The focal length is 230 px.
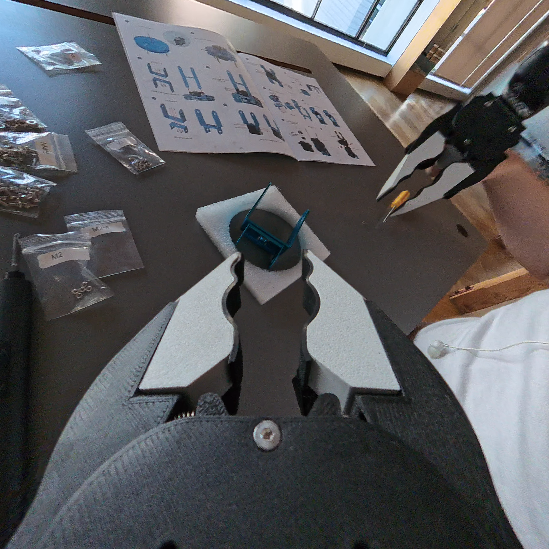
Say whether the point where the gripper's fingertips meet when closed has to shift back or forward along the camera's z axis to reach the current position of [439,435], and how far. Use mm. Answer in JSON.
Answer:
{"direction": "back", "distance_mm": 100}

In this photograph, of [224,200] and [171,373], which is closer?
[171,373]

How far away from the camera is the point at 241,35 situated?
0.501 meters

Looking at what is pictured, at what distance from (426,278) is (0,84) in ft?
1.832

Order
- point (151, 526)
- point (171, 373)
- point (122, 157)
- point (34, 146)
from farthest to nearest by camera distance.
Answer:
point (122, 157)
point (34, 146)
point (171, 373)
point (151, 526)

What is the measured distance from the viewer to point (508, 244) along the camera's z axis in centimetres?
38.9

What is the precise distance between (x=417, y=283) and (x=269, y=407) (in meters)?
0.294

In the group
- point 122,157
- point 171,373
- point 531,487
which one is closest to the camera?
point 171,373

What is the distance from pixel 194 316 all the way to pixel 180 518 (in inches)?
2.20

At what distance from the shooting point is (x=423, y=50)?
4.429m

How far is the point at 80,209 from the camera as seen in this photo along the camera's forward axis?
0.198 metres

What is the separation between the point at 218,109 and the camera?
0.333 m

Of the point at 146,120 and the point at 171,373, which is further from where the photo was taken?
the point at 146,120

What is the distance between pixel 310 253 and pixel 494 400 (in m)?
0.220

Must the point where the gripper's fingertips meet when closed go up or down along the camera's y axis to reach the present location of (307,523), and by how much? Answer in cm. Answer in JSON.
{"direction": "down", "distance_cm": 5.7}

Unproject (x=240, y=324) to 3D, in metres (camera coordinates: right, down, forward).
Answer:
(-0.031, 0.046, 0.211)

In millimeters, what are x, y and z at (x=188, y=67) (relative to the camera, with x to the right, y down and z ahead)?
(-130, -314, 350)

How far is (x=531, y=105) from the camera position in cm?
22.6

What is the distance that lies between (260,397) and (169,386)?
14.5 cm

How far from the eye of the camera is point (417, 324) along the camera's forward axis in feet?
1.021

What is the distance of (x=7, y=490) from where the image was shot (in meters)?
0.112

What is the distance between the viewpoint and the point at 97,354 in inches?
6.28

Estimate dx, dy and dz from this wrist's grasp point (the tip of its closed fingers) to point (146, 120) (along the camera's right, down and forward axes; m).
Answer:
(-0.152, -0.169, 0.123)

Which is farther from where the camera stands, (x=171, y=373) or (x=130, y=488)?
(x=171, y=373)

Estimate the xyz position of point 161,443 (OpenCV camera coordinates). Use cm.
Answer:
(-2.4, 3.6, 4.9)

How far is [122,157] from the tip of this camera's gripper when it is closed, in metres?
0.208

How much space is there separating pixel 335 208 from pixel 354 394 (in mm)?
331
